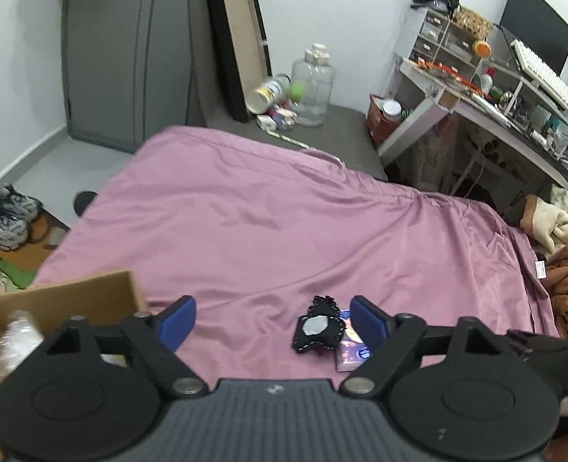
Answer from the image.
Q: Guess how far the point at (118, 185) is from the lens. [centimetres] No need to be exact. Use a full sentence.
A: In this image, the depth of the point at (118, 185) is roughly 40 cm.
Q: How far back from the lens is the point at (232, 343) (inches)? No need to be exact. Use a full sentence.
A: The point at (232, 343) has a depth from the camera of 11 in.
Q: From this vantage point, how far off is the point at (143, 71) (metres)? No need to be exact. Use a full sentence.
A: The point at (143, 71) appears at a camera distance of 0.97 m.
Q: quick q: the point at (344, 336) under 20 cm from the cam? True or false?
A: False
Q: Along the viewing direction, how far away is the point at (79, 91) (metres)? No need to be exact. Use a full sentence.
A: The point at (79, 91) appears at a camera distance of 1.05 m.
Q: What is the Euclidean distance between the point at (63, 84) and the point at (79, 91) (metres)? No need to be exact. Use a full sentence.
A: As the crow flies, the point at (63, 84) to the point at (79, 91) is 0.11 m.
